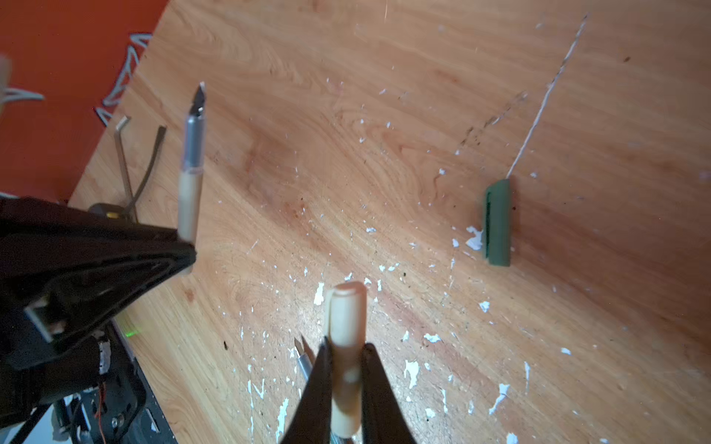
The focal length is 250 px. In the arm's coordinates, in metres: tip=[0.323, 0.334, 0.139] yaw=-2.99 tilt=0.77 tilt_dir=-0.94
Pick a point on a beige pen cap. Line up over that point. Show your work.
Beige pen cap: at (346, 319)
Spot straight below the gripper: (344, 356)
Error right in the picture: about 0.006 m
Error up in the picture: about 0.015 m
Picture right, in the arm's axes = (cos(yaw), sin(yaw)) = (cos(-2.99), sin(-2.99)) = (-0.989, -0.151)
Picture up, in the arm's axes = (-sin(yaw), cos(yaw)) = (0.151, -0.989)
Move = error right * picture right + error up * picture up = 0.006 * (-0.989, -0.151) + 0.015 * (0.151, -0.989) = (-0.004, -0.016) m
Goal = tip + move = (0.323, 0.334) + (-0.004, -0.016) = (0.319, 0.318) m
Distance to move = sqrt((-0.004)^2 + (-0.016)^2) = 0.016 m
Lined up to begin with (within 0.02 m)? 0.016 < 0.02, so yes
